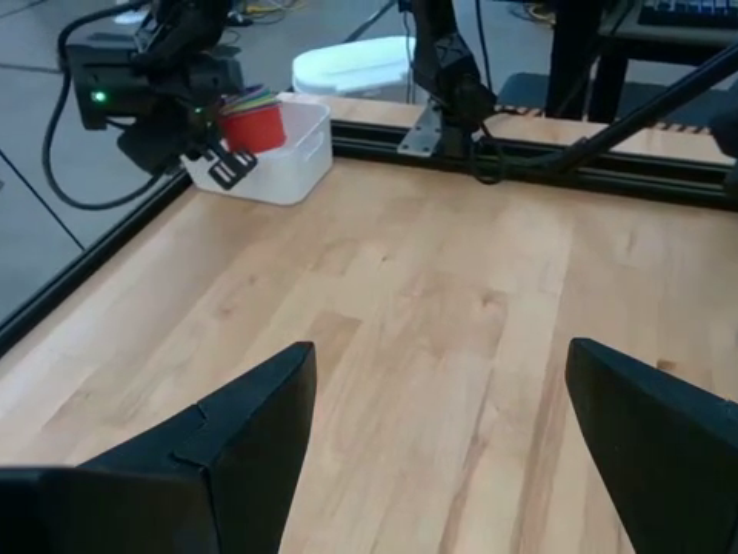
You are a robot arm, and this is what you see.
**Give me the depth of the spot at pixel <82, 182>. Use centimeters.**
Around 242.3 centimeters

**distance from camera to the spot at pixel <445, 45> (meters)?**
Around 0.586 meters

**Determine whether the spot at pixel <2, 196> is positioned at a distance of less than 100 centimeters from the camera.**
No

